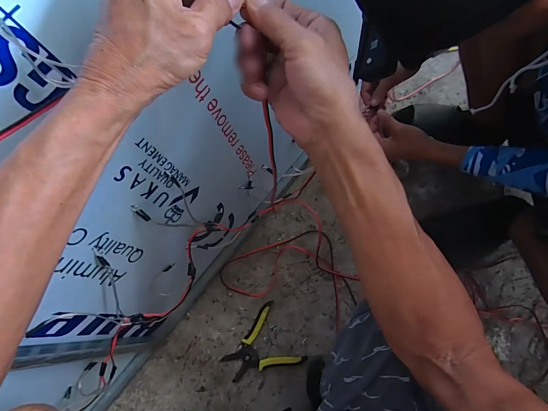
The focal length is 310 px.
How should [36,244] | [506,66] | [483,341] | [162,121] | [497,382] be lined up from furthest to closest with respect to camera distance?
[506,66]
[162,121]
[483,341]
[497,382]
[36,244]

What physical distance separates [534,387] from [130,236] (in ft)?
2.811

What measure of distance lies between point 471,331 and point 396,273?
88 mm

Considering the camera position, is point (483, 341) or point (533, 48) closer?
point (483, 341)

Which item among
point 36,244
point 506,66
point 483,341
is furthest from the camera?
point 506,66

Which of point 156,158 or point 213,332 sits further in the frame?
point 213,332

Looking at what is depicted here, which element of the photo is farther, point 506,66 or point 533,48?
point 506,66

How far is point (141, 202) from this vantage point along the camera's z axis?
0.403m

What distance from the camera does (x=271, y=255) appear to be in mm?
682

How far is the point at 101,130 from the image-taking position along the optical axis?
0.195m

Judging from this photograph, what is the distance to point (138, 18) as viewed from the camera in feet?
0.607

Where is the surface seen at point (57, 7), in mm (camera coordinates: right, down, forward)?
(-161, -147, 232)

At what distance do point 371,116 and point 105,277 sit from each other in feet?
1.710

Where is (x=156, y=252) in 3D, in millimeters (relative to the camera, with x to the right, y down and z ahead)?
(-186, 75, 491)

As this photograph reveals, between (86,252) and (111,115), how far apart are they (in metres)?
0.252

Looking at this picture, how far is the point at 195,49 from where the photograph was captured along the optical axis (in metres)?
0.200

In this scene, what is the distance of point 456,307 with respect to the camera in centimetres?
27.3

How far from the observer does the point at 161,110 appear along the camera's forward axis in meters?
0.351

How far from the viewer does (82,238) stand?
1.194 ft

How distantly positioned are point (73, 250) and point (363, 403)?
0.392 m

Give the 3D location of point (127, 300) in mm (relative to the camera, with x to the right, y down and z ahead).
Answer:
(-237, 154, 500)

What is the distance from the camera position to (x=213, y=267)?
0.660 metres

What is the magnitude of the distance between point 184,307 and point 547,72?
0.714m
